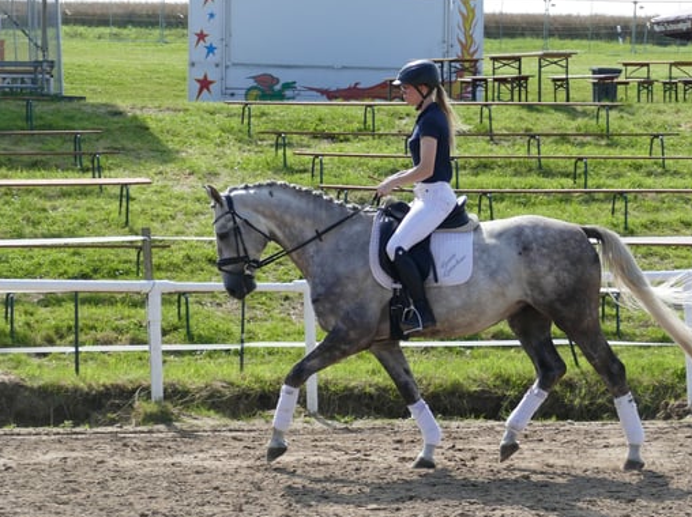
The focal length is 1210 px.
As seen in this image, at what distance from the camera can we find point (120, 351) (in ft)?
41.0

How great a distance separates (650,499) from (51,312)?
8333mm

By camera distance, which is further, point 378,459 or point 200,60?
point 200,60

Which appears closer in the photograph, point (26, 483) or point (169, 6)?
point (26, 483)

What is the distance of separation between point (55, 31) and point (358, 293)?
18679 mm

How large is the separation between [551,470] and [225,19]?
71.1 ft

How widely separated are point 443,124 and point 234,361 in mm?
5138

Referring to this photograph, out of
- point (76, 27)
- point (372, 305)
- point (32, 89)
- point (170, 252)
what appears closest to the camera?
point (372, 305)

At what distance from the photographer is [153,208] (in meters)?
17.2

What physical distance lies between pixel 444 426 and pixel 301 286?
1719 millimetres

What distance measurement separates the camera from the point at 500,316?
8.22 m

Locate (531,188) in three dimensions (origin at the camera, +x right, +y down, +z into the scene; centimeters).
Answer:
(293, -111, 1892)

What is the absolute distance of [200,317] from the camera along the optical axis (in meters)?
13.8

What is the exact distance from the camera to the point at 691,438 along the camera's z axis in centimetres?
929

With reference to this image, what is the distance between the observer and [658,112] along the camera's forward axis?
26.1m

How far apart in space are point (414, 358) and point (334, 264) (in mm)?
4301

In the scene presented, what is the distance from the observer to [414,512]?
22.3 ft

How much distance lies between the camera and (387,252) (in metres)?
8.05

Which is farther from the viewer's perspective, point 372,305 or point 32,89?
point 32,89

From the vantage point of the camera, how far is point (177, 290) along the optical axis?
10.5 meters

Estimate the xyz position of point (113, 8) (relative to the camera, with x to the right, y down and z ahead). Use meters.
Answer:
(-9.90, -10.66, 51.81)

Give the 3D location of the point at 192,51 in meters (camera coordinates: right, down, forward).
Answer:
(-3.57, -4.85, 28.30)

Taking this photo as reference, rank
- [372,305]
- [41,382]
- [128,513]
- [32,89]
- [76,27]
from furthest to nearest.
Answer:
[76,27] → [32,89] → [41,382] → [372,305] → [128,513]
